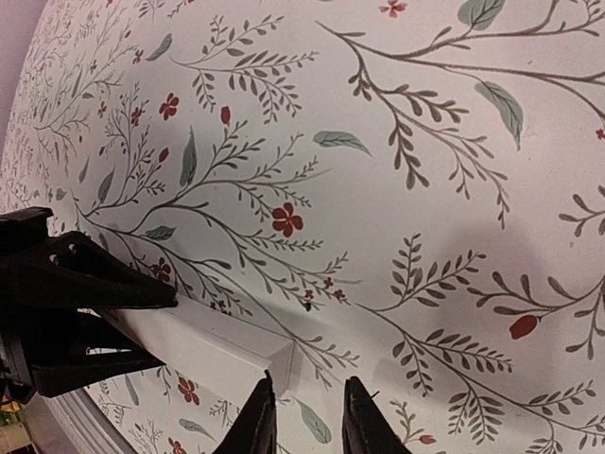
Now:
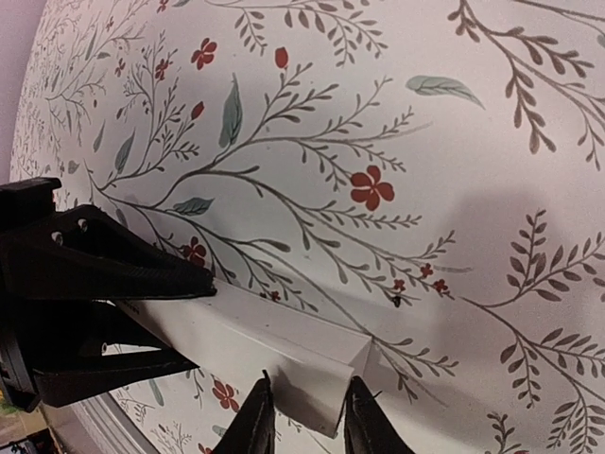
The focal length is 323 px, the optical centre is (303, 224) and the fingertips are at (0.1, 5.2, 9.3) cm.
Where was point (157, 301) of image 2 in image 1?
[132, 310]
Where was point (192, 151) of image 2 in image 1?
[159, 188]
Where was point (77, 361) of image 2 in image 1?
[68, 359]
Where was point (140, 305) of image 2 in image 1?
[119, 313]
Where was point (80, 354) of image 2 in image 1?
[70, 353]
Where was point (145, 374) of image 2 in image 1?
[122, 368]
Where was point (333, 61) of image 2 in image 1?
[262, 120]
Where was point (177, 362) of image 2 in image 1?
[147, 360]
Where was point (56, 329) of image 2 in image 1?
[49, 330]
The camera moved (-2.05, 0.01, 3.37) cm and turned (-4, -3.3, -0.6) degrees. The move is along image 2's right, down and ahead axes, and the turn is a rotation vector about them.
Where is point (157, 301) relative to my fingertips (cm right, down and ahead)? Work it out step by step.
Same point in image 1: (132, 310)
Lens distortion: too large to triangulate
Depth ≈ 11.9 cm
Right of the camera ≈ -5.9 cm
Down from the camera ≈ 3.1 cm
From the fingertips = (right, down, depth) - fingertips = (-5.9, 3.1, 11.9) - (0.1, 5.2, 9.3) = (-6.0, -2.1, 2.6) cm
Would the fingertips close on that exact spot? no
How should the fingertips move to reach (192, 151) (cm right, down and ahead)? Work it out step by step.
Same point in image 1: (159, 188)
Lens distortion: small
Corrected for the turn = (159, 188) rotated by (4, 3.3, 0.6) degrees = (180, 165)
Shift in y = 165 - 151 = 14 px
Pixels from centre = 165 - 224 = -59 px
Depth = (focal length · move down - pixels from centre · move ahead) / shift = (323 · 0.01 - (-59) · 3.37) / 14 = (3.23 - (-198.83)) / 14 = 202.06 / 14 = 14.4 cm
Right of the camera ≈ -5.3 cm
Down from the camera ≈ -3.5 cm
From the fingertips = (right, down, depth) - fingertips = (-5.3, -3.5, 14.4) - (0.1, 5.2, 9.3) = (-5.4, -8.7, 5.1) cm
Would the fingertips close on that exact spot? no
